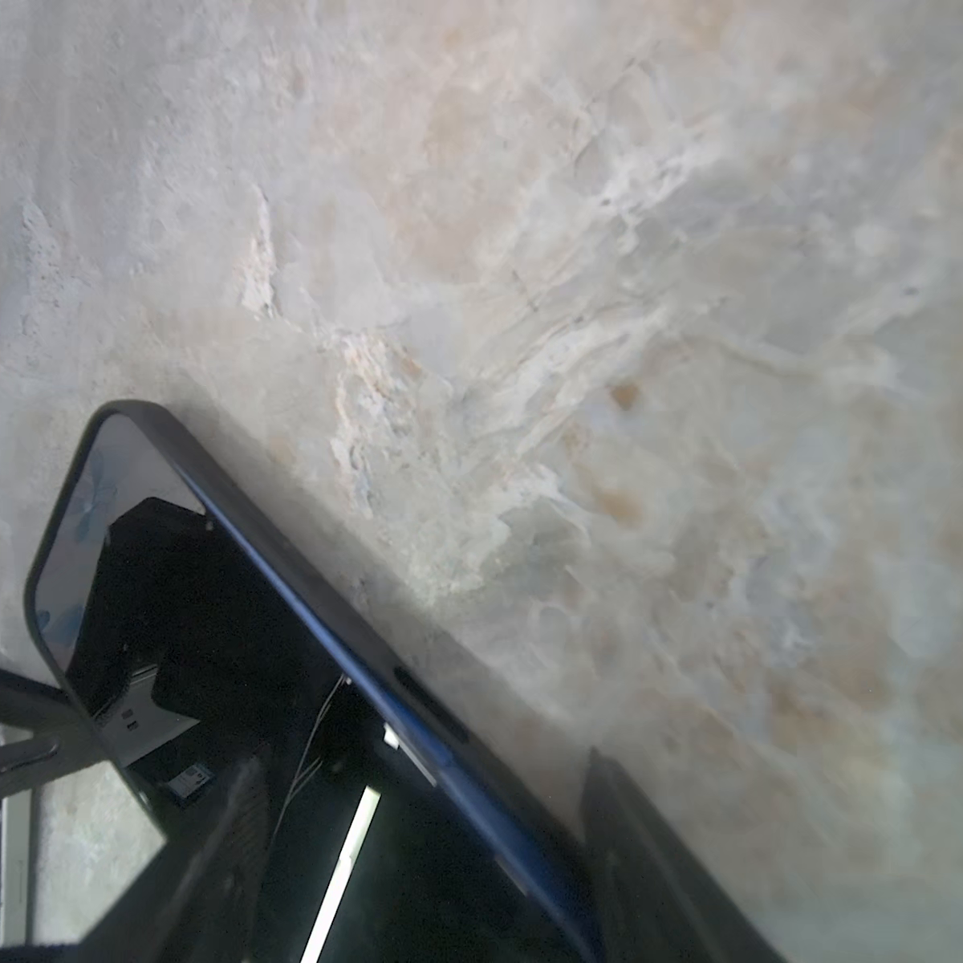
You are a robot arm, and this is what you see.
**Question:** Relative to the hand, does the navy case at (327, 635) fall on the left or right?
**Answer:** left

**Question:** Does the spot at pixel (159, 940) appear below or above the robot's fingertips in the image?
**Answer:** below

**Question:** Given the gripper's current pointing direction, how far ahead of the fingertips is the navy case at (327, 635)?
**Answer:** 2.3 cm

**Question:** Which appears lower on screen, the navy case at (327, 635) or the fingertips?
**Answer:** the fingertips

